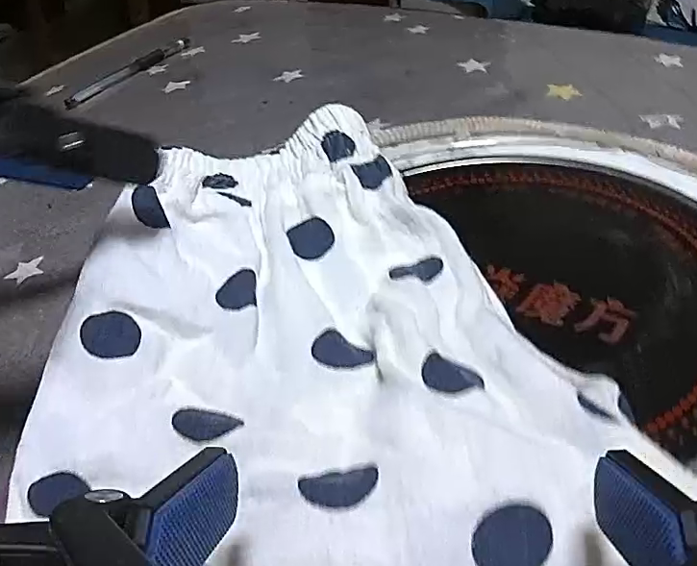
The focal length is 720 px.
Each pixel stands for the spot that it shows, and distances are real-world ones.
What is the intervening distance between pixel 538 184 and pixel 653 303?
0.110m

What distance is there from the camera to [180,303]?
230 mm

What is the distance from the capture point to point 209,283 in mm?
236

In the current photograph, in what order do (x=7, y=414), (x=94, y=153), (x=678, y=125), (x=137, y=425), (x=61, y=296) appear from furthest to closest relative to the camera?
(x=678, y=125)
(x=61, y=296)
(x=7, y=414)
(x=94, y=153)
(x=137, y=425)

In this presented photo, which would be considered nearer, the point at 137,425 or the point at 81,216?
the point at 137,425

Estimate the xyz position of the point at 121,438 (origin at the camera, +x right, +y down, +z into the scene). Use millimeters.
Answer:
(-63, 42, 187)

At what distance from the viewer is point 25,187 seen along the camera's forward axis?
449mm

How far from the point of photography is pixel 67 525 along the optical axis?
8.3 cm

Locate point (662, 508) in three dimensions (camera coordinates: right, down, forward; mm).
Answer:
(45, 33, 94)

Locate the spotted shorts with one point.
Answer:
(311, 354)

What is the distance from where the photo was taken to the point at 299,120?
1.515ft

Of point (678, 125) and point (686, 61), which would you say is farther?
point (686, 61)

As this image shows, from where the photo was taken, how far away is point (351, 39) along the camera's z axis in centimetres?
58.9

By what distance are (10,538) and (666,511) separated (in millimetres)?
92

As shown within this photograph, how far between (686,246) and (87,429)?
10.21 inches

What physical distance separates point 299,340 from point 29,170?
11.0 cm

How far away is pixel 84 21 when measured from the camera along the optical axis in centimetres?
365.7

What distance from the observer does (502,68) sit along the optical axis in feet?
1.612
